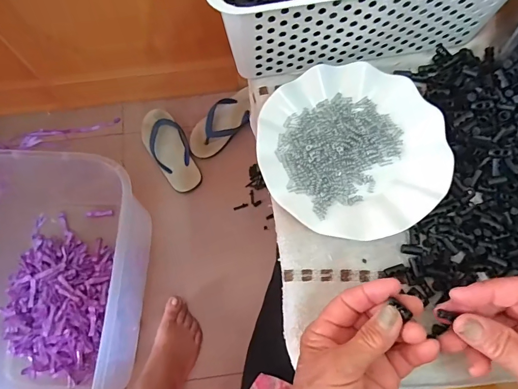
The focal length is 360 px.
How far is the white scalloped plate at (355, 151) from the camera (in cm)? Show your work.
Endpoints: (255, 151), (452, 151)
Real size ~ 19.7 cm
Size in pixels = 452 - 255 = 197 px
Depth = focal length * real size / size in pixels = 360 * 19.7 / 197 = 36.0 cm
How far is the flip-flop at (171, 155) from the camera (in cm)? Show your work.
Endpoints: (147, 112), (197, 187)
Real size ~ 22.4 cm
Size in pixels = sqrt((197 - 147)**2 + (187 - 112)**2) = 90 px
Depth = focal length * real size / size in pixels = 360 * 22.4 / 90 = 89.6 cm
